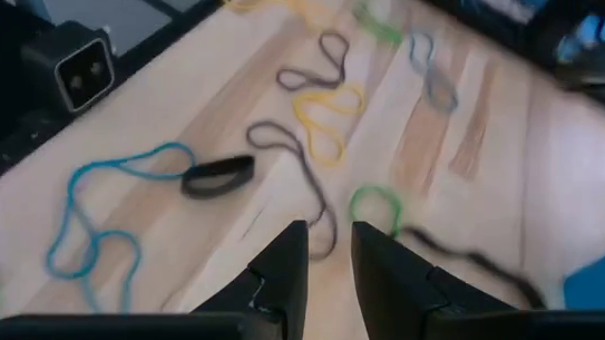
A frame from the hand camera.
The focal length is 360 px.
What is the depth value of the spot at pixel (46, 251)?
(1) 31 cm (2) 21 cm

(2) 21 cm

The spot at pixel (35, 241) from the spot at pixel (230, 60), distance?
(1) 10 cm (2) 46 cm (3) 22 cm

(3) 22 cm

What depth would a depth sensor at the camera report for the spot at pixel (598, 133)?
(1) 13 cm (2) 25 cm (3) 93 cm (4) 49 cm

(4) 49 cm

